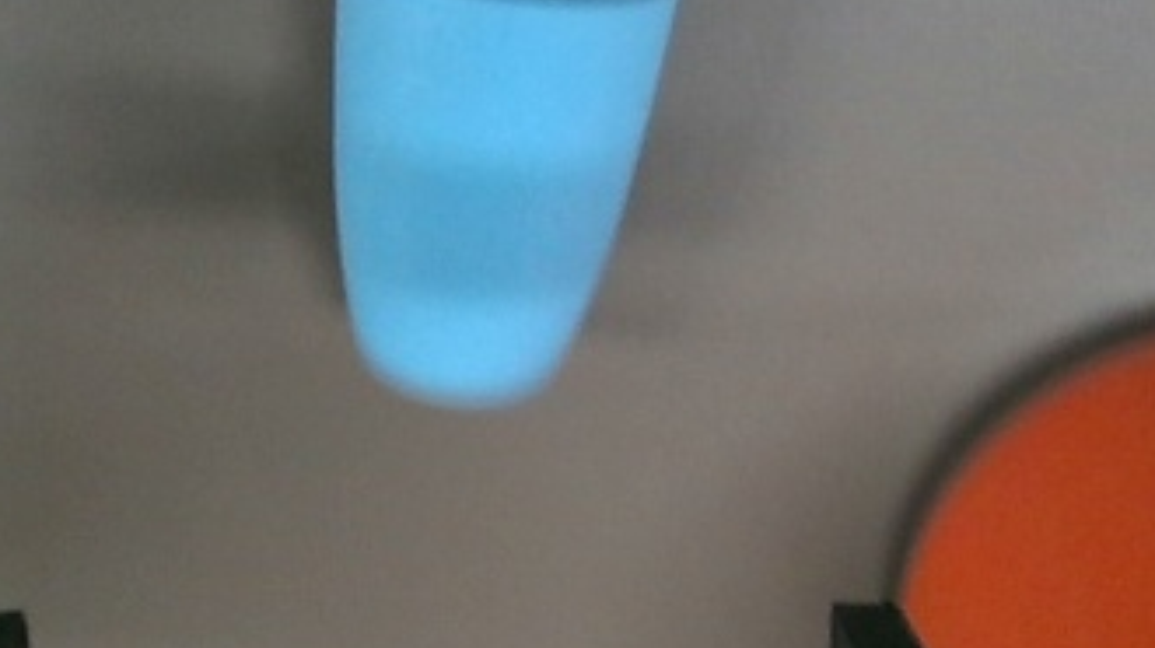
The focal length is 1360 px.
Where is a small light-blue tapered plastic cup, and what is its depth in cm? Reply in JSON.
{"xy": [502, 26], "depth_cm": 27.9}
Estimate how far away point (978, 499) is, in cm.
34.9
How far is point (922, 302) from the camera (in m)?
0.37
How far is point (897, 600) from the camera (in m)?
0.39
